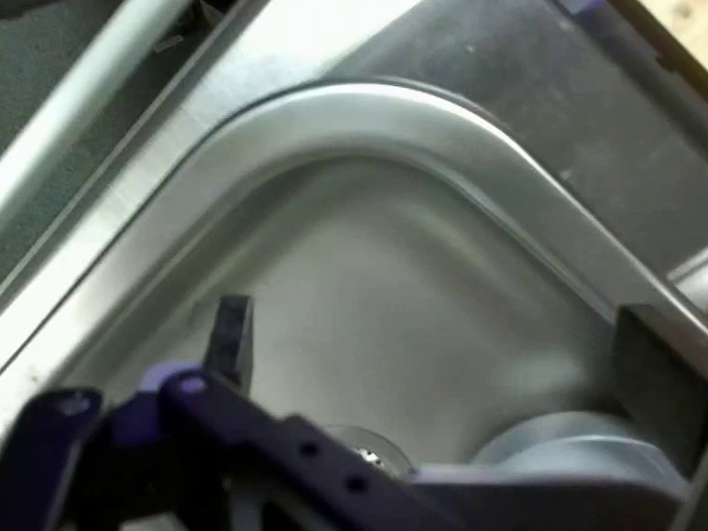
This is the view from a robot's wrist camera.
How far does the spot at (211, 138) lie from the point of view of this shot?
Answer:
29.4 cm
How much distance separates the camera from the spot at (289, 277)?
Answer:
45.4 cm
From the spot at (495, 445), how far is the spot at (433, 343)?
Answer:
7.7 cm
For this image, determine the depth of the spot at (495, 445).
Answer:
45.4 cm
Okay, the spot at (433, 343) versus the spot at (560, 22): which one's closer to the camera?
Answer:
The spot at (560, 22)
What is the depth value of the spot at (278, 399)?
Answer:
48.8 cm
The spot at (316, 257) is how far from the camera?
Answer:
44.9 cm
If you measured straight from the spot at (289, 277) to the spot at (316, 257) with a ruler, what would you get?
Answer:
2.3 cm
